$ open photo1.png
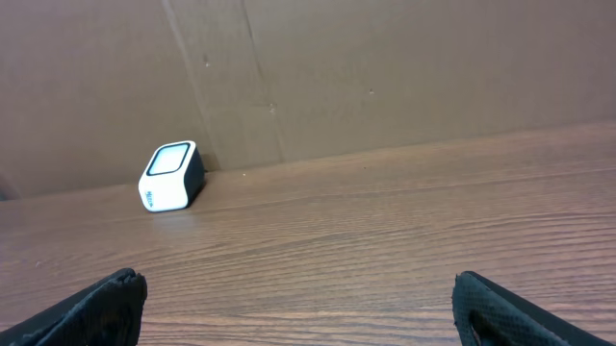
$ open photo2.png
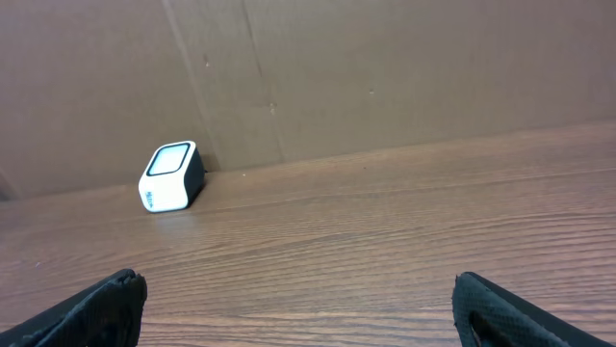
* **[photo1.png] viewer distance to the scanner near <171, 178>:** 0.547 m.
